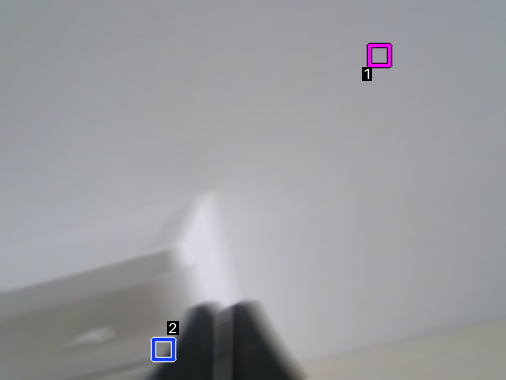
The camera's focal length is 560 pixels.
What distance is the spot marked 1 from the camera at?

62.4 cm.

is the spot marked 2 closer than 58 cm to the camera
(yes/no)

Yes.

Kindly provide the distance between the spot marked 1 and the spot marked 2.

38.5 cm.

